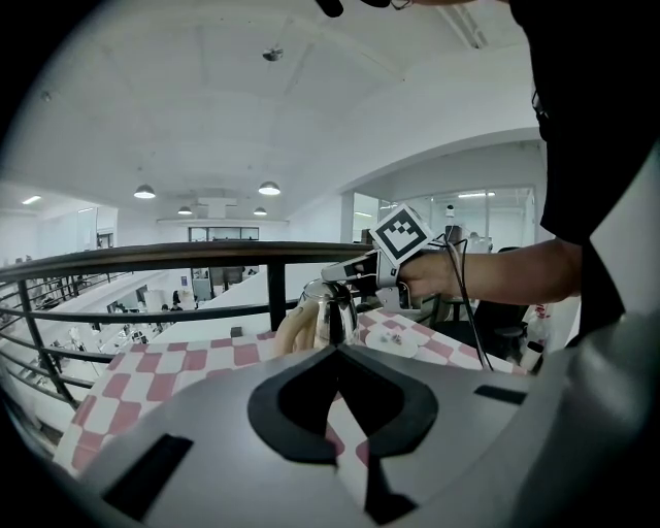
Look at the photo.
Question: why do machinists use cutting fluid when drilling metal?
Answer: To cool and lubricate the cut

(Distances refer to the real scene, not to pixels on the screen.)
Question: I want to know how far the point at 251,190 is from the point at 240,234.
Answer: about 6.3 ft

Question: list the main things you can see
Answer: table, checkered cloth, metal pot, plate, railing, person's arm, marker cube, lamps

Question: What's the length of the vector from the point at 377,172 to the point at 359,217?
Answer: about 5.9 ft

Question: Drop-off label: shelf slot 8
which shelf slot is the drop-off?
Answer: Slot 8

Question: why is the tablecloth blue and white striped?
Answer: It isn't, it's a red/pink and white check.

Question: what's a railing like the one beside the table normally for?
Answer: Stopping people falling over the edge

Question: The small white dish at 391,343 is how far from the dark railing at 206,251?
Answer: about 2.0 ft

